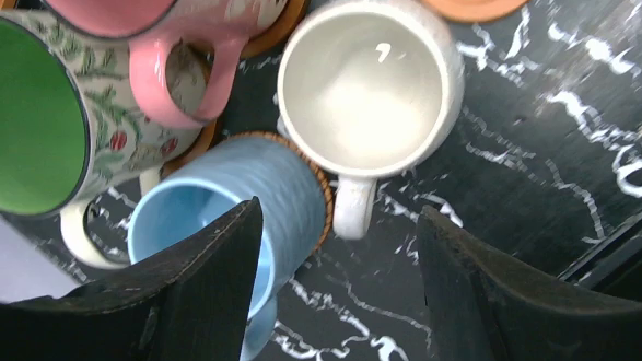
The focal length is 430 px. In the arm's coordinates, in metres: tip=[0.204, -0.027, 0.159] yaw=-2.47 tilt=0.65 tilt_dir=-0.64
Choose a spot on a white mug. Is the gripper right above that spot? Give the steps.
White mug: pixel (370, 109)
Going straight down, the gripper lands at: (361, 172)
Gap right in the image ≈ 0.001 m
Gap up in the image ≈ 0.026 m
Image right, in the arm's axes = (cos(yaw), sin(yaw)) = (cos(-2.47), sin(-2.47)) = (-0.783, -0.622)
Image up, in the arm's axes = (-sin(yaw), cos(yaw)) = (0.622, -0.783)
Move = gap right × image right + gap up × image up = 0.001 × (-0.783, -0.622) + 0.026 × (0.622, -0.783) = (0.015, -0.021) m
New position = tip + move = (0.204, -0.027) + (0.015, -0.021) = (0.219, -0.048) m
Length of the move = √(0.015² + (-0.021)²) = 0.026 m
Lined up (within 0.02 m)? 0.026 ≥ 0.02, so no
